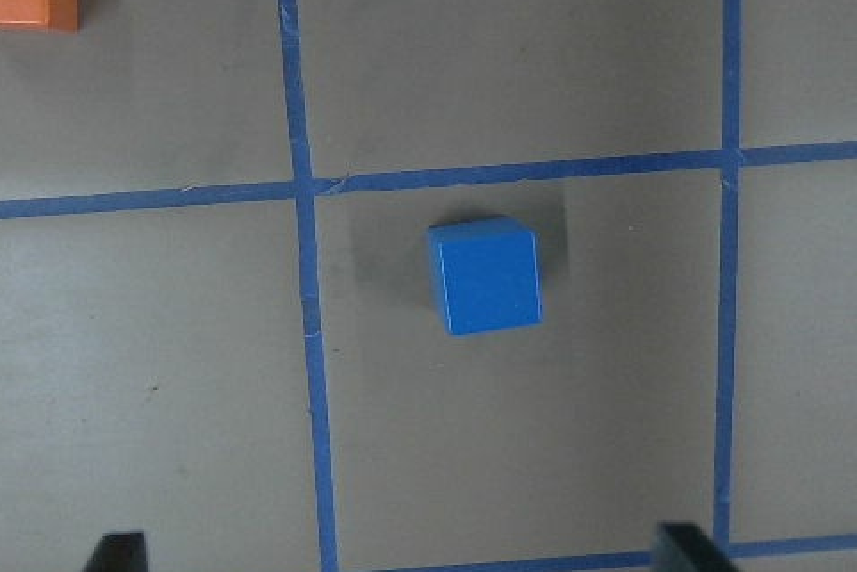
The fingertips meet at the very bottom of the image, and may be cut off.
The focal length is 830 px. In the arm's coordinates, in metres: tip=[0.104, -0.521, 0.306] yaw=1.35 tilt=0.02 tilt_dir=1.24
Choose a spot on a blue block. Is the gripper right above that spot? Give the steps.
Blue block: at (485, 269)
Where the gripper would land: (346, 289)
Error right in the picture: about 0.068 m
Error up in the picture: about 0.017 m
Picture right, in the arm's axes = (cos(yaw), sin(yaw)) = (cos(1.35), sin(1.35)) = (0.219, 0.976)
Picture up, in the arm's axes = (-sin(yaw), cos(yaw)) = (-0.976, 0.219)
Move = error right * picture right + error up * picture up = 0.068 * (0.219, 0.976) + 0.017 * (-0.976, 0.219) = (-0.002, 0.070) m
Goal = tip + move = (0.104, -0.521) + (-0.002, 0.070) = (0.102, -0.451) m
Distance to move = sqrt((-0.002)^2 + 0.070^2) = 0.070 m
Lined up (within 0.02 m)? 0.070 >= 0.02, so no
